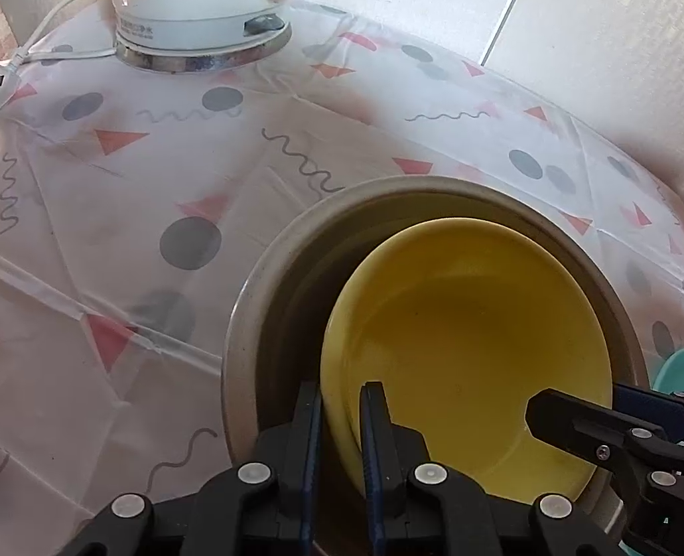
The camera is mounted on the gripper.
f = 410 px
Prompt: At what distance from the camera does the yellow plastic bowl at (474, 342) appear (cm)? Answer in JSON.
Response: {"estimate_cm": 16.6}

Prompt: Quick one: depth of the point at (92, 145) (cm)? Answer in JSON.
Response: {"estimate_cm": 20.7}

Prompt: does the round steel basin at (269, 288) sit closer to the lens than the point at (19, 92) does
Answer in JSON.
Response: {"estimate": true}

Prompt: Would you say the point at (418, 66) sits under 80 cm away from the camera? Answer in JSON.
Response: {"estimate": true}

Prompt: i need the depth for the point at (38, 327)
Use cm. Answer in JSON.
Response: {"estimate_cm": 14.8}

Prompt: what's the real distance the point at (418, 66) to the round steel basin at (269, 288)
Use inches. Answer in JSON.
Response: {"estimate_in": 11.4}

